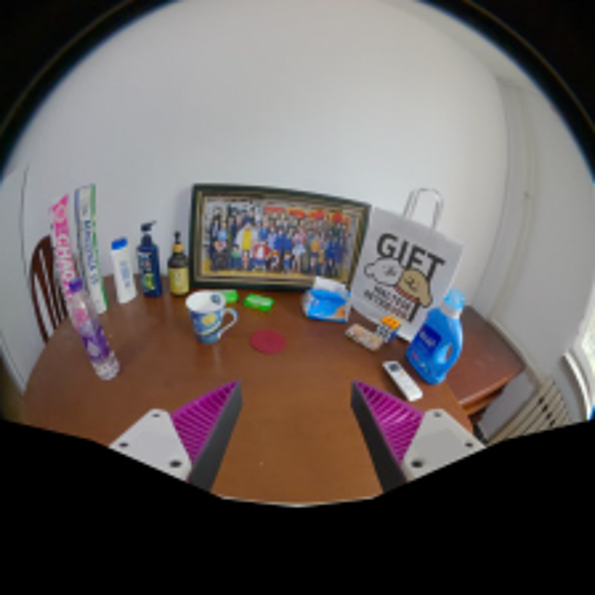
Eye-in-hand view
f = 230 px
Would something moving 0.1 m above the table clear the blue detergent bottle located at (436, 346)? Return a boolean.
false

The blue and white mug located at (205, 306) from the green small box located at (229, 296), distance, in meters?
around 0.167 m

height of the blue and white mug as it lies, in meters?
around 0.111 m

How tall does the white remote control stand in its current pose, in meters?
around 0.027 m

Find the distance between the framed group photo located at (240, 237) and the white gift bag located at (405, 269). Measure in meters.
around 0.519 m

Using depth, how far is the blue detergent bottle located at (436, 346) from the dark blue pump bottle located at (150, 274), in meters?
around 0.826 m

